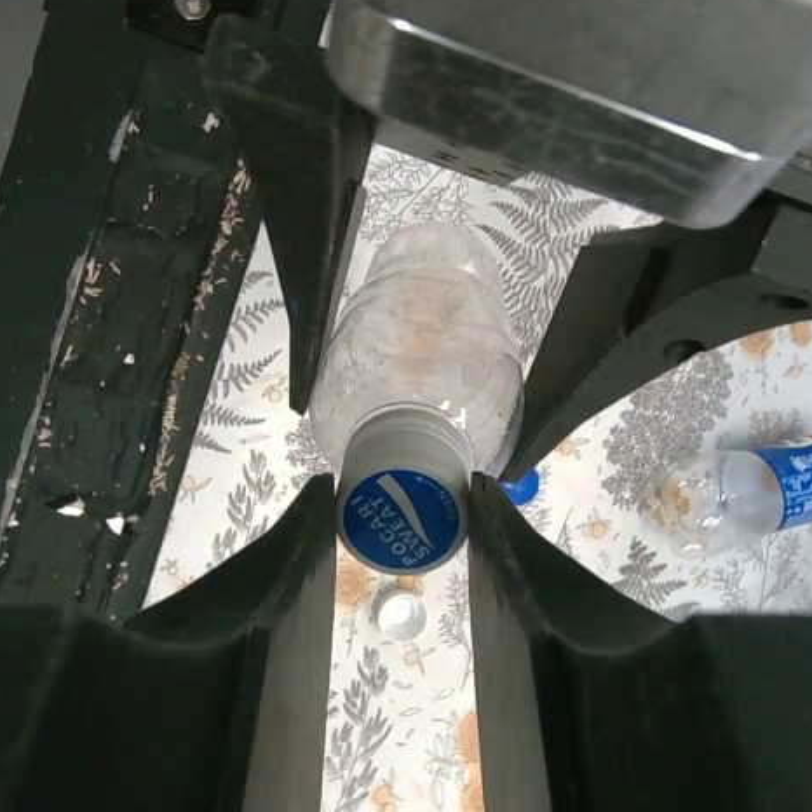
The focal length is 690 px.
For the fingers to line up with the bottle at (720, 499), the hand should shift 8.3 inches right.
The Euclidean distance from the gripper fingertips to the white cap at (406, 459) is 0.4 inches.
